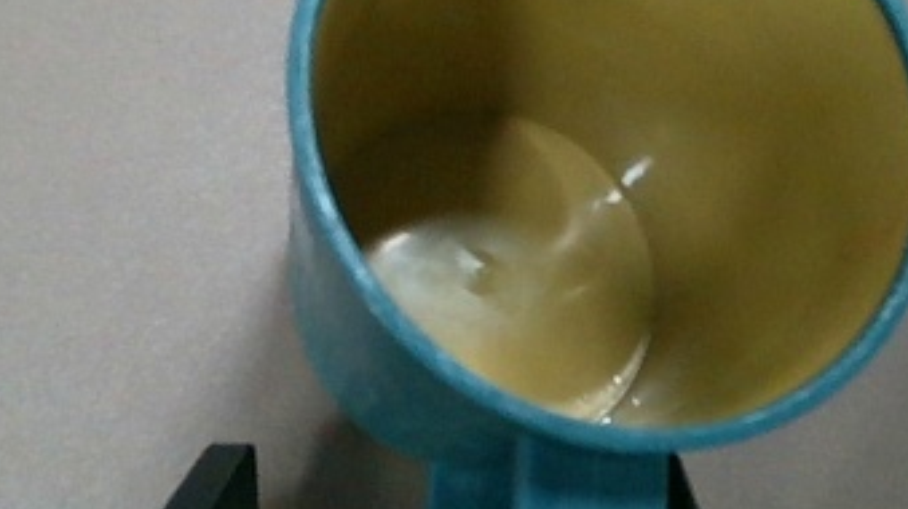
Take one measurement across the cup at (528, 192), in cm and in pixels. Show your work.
Actual size ~ 7.0 cm
Edges: (296, 20), (812, 404)
Size in the image = sqrt((812 - 296)**2 + (404 - 20)**2) = 643 px
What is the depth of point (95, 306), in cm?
19.2
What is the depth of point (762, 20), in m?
0.149
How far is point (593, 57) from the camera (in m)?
0.174
